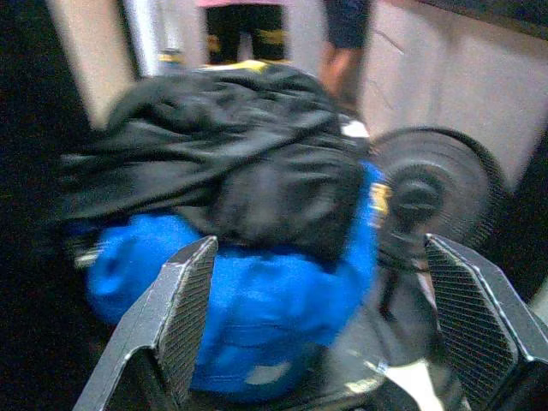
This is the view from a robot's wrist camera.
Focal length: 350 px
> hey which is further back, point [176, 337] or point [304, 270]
point [304, 270]
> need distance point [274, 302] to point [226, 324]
3.9 centimeters
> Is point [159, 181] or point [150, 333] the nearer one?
point [150, 333]
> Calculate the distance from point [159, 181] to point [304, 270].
13.3 centimeters
